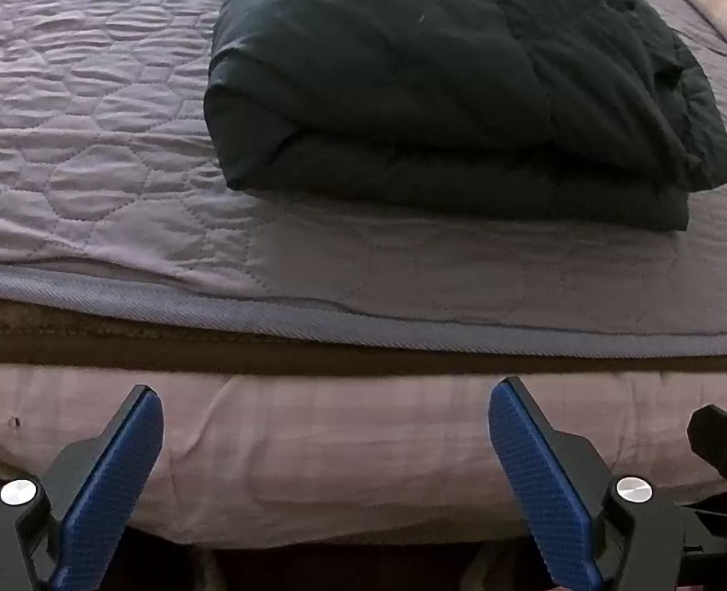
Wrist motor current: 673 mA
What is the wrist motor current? 673 mA
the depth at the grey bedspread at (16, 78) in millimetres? 263 mm
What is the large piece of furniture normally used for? Sleeping or resting
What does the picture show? A dark, folded, padded item lies on a bed with a grey quilted cover, with two blue-padded gripper fingers in the foreground.
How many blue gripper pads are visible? Two
